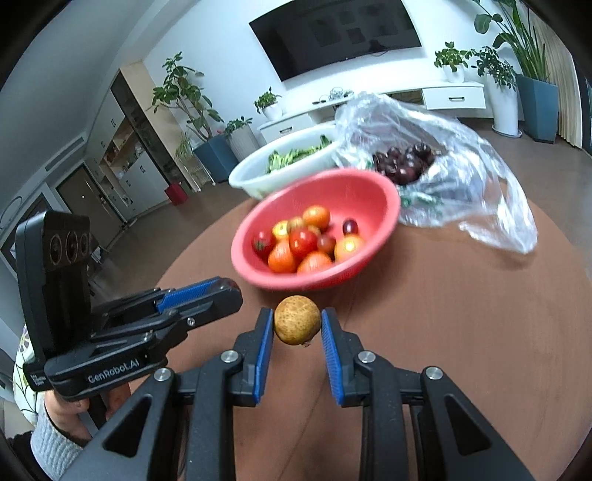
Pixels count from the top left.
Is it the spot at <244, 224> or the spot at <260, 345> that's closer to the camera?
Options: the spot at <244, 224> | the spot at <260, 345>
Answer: the spot at <260, 345>
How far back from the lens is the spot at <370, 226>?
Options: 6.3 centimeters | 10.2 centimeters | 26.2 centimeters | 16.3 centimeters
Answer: 26.2 centimeters
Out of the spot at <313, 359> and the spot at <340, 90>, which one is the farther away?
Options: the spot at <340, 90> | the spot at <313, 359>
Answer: the spot at <340, 90>
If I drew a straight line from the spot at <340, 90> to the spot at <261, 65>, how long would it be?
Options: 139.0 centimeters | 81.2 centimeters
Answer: 81.2 centimeters
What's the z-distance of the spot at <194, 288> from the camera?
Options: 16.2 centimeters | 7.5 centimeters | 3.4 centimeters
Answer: 16.2 centimeters
